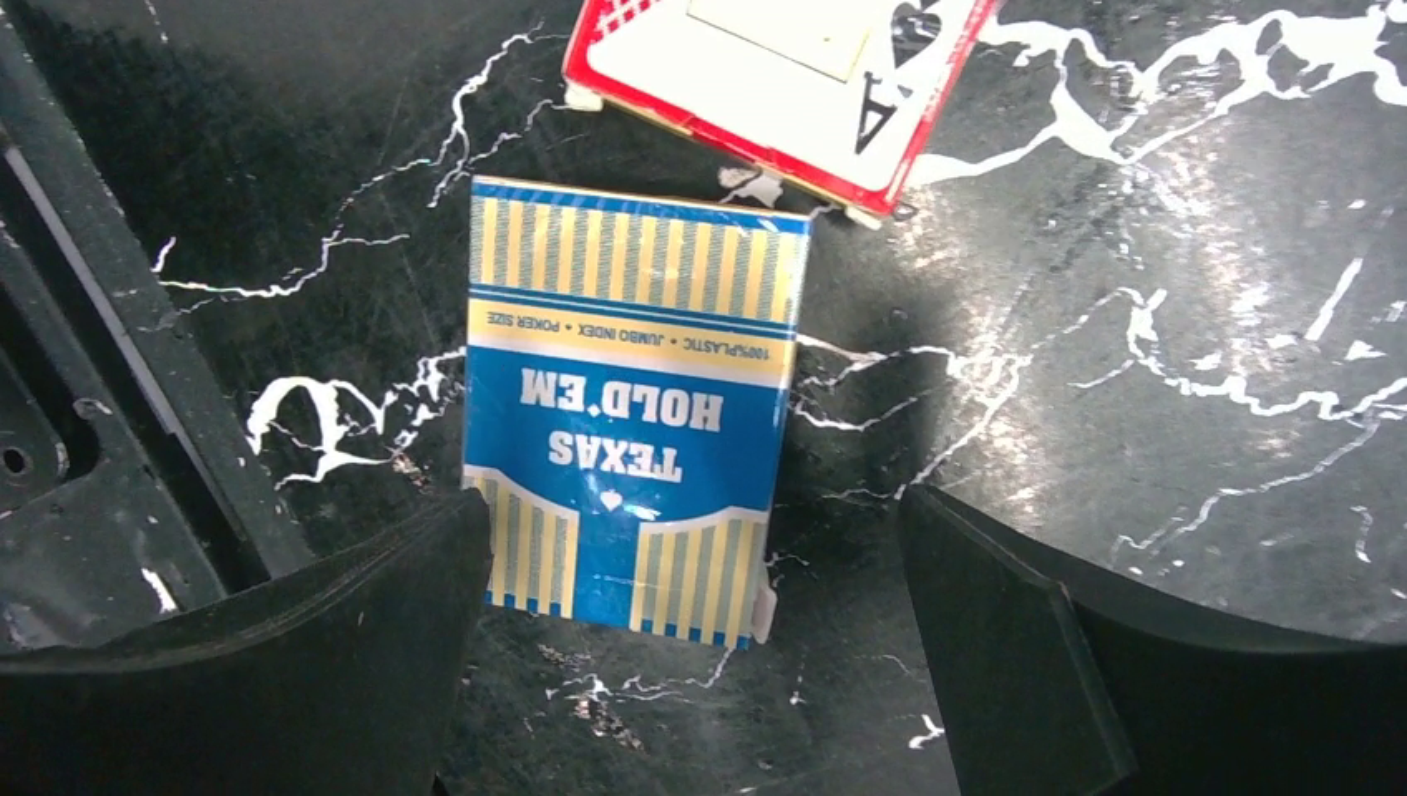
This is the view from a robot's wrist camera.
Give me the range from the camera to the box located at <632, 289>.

5.4 in.

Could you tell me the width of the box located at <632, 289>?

2.5 in.

